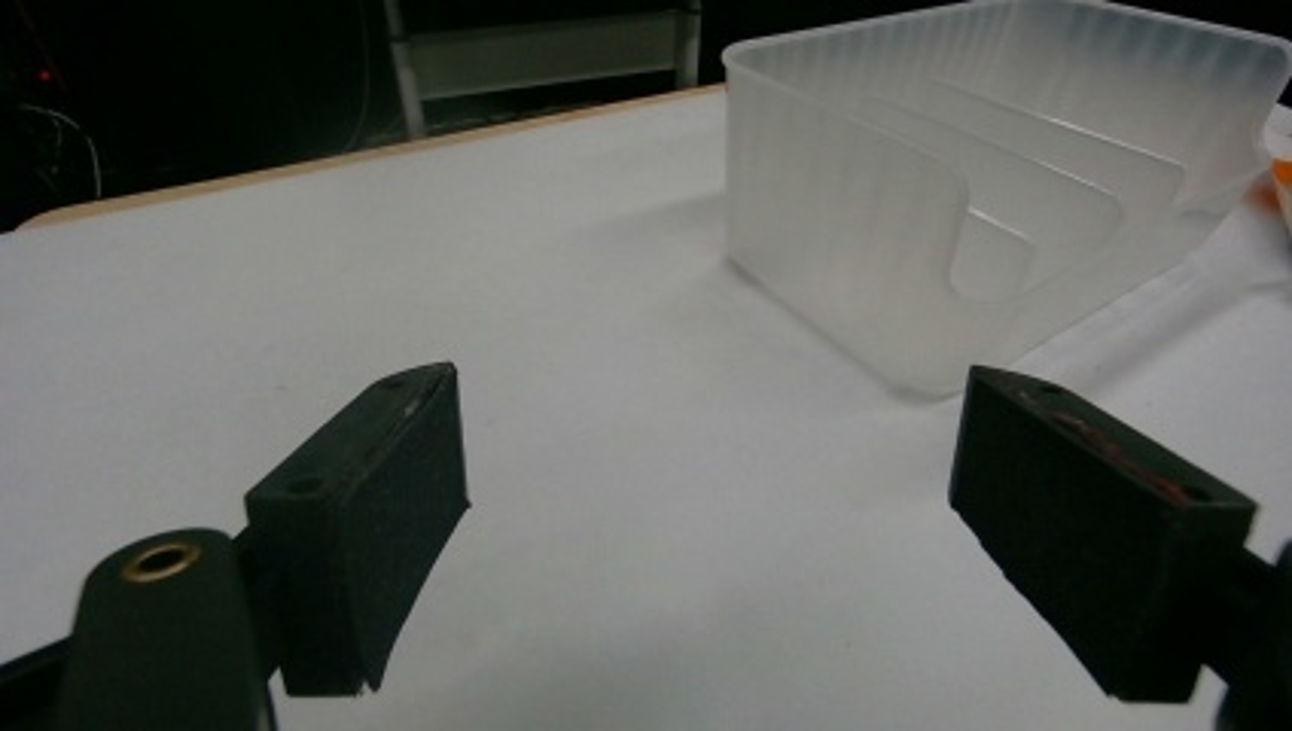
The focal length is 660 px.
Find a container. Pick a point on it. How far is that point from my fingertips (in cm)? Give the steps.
Where the fingertips would meet: pixel (702, 409), depth ~ 11.4 cm
Container: pixel (997, 150), depth ~ 27.7 cm
Ahead = object depth - fingertip depth = 27.7 - 11.4 = 16.3 cm
Right of the fingertips ~ 13.9 cm
Down from the fingertips ~ -9.8 cm
Distance = sqrt(ahead**2 + right**2 + down**2) = sqrt(16.3**2 + 13.9**2 + (-9.8)**2) = 23.6 cm
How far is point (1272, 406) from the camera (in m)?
0.254
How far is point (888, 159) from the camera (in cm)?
21.3
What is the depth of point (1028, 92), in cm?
36.5
